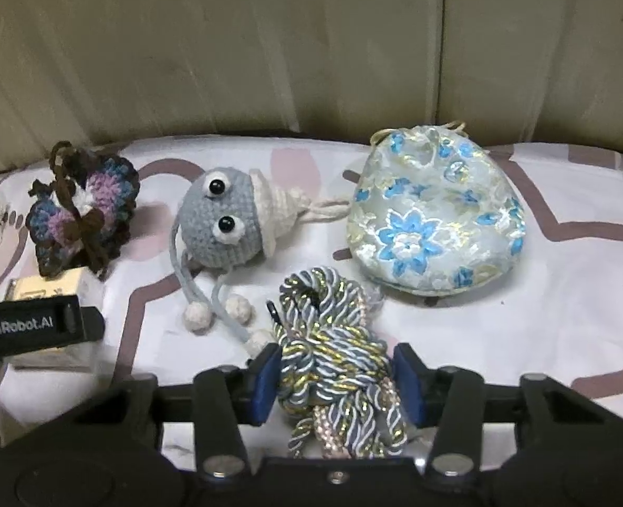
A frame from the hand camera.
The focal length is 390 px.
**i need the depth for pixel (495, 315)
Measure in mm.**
~167mm

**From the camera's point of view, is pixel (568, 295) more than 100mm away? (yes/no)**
yes

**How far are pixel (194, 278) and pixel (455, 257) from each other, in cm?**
~13.3cm

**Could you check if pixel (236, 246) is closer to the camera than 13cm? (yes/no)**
no

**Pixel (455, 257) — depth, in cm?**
~16.2cm

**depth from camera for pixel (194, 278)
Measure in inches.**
~8.1in

